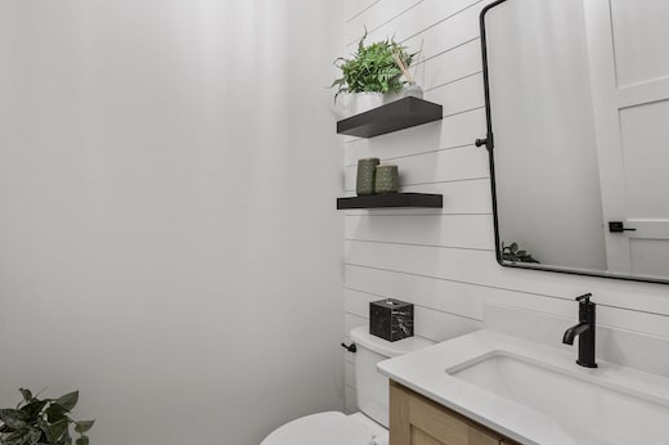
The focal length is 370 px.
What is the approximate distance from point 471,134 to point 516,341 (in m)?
0.73

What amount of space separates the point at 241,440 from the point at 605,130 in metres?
1.80

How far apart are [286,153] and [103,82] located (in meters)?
0.77

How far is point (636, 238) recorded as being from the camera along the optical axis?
999mm

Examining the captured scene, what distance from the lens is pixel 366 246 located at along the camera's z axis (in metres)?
1.87

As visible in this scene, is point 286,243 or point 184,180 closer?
point 184,180

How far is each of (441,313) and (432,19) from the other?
1178 mm

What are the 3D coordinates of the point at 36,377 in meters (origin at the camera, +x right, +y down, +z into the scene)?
(-0.99, 0.52, 1.23)

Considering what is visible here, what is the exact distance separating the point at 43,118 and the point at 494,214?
5.10ft

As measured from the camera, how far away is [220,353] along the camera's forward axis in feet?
5.23

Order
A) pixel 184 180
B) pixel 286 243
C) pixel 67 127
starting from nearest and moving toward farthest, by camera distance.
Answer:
1. pixel 67 127
2. pixel 184 180
3. pixel 286 243

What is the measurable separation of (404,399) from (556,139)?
898mm

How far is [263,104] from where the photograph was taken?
1.71 metres

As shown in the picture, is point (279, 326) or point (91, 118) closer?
point (91, 118)

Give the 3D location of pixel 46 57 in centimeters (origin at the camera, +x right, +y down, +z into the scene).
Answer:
(-97, -55, 125)

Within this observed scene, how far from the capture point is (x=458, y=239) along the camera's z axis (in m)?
1.43

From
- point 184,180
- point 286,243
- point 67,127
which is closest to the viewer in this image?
point 67,127

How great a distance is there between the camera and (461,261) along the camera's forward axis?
4.65ft

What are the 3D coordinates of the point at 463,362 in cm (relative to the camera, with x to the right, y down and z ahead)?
(37, 40, 107)

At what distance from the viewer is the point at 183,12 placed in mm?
1510

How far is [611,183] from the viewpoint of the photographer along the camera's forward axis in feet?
3.42

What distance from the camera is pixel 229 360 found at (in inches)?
63.7
